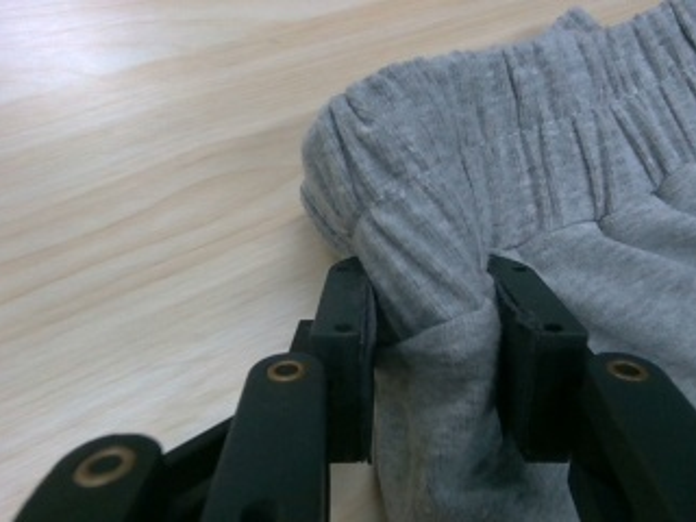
Q: More than 8.2 cm between the camera and the point at (142,194)?
A: Yes
Q: i need the depth for the point at (349,368)
I need it in cm.
A: Approximately 7.3 cm
Q: Point to the shorts, then give the depth in cm. Don't guess: give "unknown" if it isn't shown.
A: (583,142), 13.7 cm
